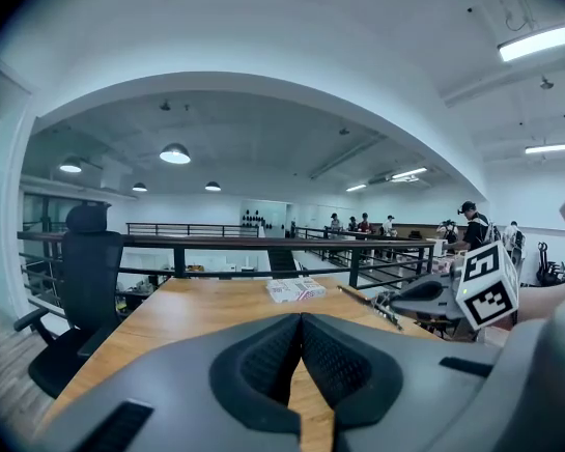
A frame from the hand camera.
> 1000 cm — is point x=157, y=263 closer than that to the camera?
yes
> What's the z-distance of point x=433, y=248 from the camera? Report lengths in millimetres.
1575 mm
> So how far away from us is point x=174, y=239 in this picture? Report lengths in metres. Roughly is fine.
0.92 m
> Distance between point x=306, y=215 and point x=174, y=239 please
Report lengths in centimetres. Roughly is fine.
629 cm
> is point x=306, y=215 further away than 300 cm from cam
yes
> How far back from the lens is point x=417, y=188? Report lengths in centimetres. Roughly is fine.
477 cm
